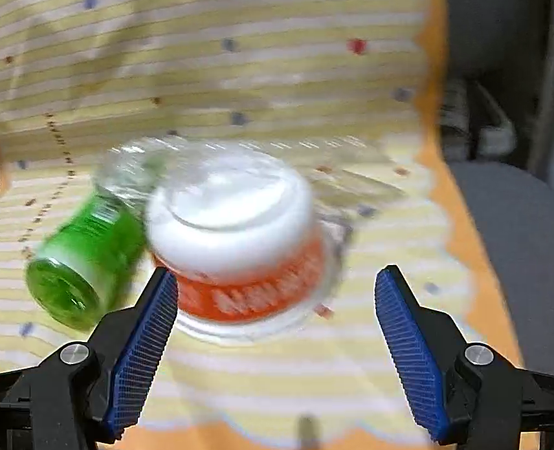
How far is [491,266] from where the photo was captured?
268 millimetres

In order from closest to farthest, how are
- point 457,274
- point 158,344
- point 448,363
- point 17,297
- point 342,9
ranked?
point 448,363 < point 158,344 < point 457,274 < point 17,297 < point 342,9

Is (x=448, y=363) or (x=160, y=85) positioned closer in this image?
(x=448, y=363)

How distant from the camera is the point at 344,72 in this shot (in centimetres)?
36.0

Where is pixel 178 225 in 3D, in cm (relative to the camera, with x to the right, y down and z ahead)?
(-5.9, 0.1, 23.8)

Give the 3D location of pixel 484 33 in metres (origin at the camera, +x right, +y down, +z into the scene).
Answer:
(0.205, -0.180, 0.319)

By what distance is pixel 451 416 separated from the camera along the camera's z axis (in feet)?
0.214

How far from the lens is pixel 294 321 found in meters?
0.267

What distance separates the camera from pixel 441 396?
0.229 feet

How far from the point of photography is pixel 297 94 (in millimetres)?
380

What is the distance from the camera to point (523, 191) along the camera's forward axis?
319 millimetres

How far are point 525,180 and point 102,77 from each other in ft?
1.464

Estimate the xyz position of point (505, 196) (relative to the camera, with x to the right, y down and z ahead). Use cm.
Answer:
(20.8, -2.0, 32.0)

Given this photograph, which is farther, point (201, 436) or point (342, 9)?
point (342, 9)

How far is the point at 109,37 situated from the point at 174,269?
26.7 cm

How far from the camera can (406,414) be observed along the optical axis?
0.203 m

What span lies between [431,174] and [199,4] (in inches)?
10.96

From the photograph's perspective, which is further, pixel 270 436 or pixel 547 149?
pixel 547 149

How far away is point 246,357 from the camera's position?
0.248 m

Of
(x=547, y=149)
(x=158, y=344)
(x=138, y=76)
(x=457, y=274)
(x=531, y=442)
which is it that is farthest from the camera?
(x=547, y=149)

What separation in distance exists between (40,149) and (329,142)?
36.9 centimetres

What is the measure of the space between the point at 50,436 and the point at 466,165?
0.404 meters

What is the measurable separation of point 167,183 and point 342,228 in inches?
5.94
